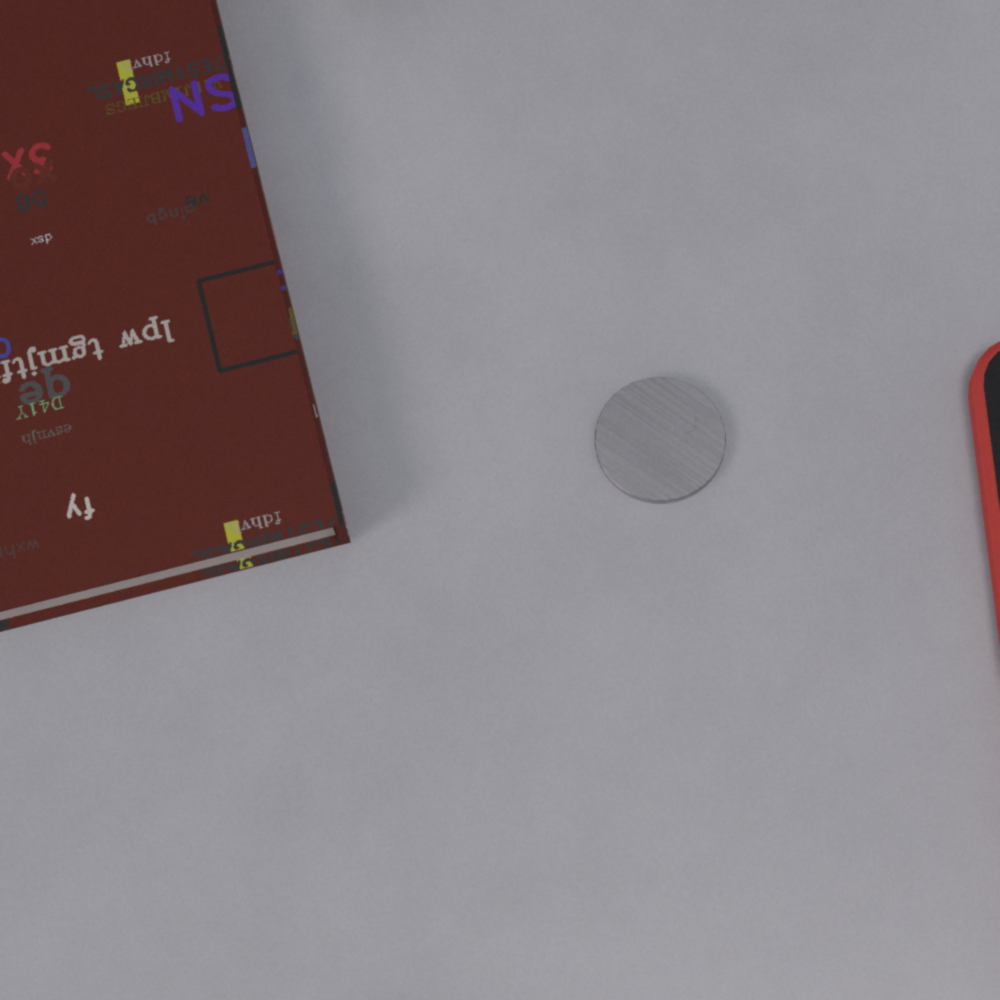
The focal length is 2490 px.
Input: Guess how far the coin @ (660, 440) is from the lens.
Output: Close to 47.9 cm.
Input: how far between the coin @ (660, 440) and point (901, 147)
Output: Close to 7.9 cm.
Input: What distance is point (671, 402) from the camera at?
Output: Somewhere near 48.1 cm.
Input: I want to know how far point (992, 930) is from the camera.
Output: Roughly 45.2 cm from the viewpoint.
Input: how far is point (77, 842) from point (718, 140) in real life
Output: Around 18.6 cm, point to point.
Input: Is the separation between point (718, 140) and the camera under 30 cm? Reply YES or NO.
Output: NO
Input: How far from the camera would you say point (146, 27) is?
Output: 49.6 cm or so.
